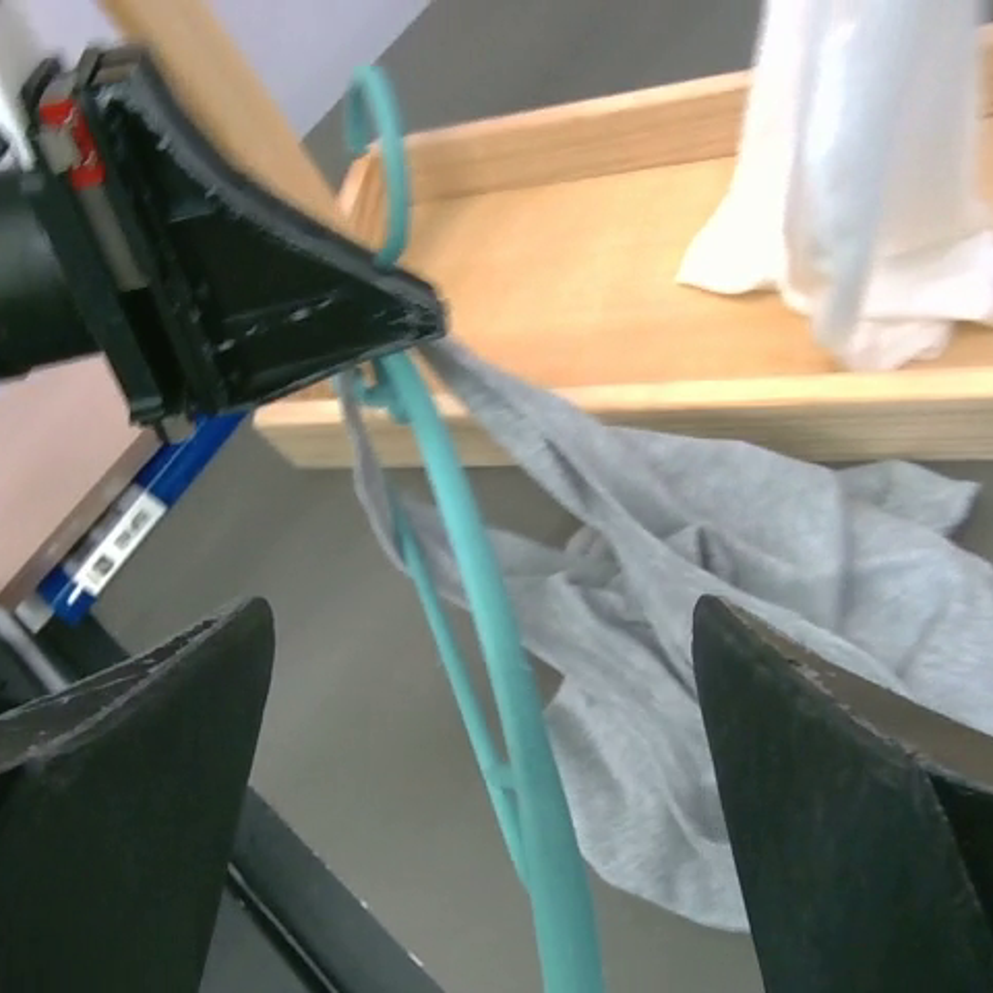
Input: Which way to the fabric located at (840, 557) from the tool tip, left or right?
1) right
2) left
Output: 1)
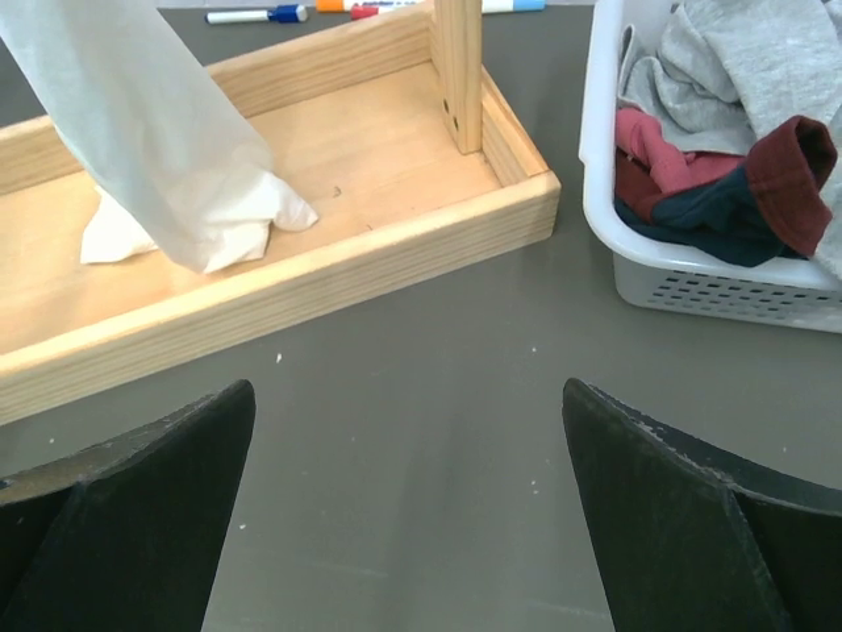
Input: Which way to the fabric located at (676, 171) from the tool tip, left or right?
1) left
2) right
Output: 2)
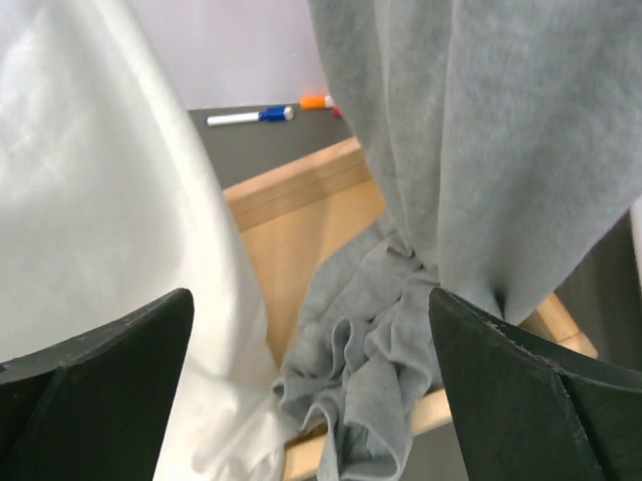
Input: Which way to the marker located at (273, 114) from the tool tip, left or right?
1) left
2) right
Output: 1)
